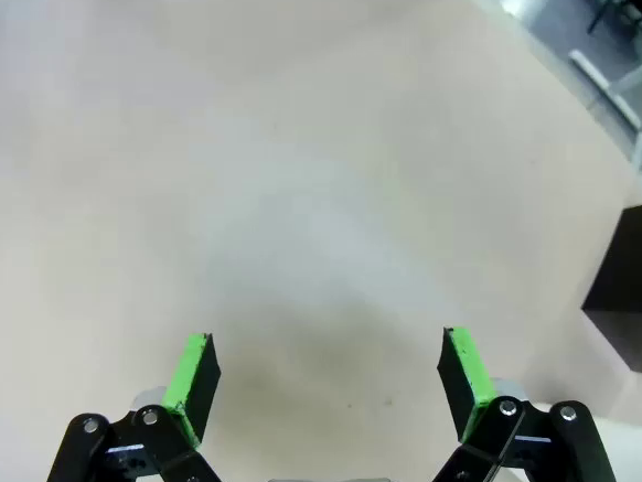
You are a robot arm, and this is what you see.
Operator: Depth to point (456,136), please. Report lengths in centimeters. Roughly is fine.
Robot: Its depth is about 28 cm.
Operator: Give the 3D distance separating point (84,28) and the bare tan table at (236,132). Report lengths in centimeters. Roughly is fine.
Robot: 16 cm
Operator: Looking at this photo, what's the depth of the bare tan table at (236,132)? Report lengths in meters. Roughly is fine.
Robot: The bare tan table at (236,132) sits about 0.25 m away.
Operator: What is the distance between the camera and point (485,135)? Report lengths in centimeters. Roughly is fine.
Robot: Estimated at 28 cm.
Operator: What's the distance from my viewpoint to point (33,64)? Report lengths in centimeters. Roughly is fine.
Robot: The camera is 23 cm from point (33,64).
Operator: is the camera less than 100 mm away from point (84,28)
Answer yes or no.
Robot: No.
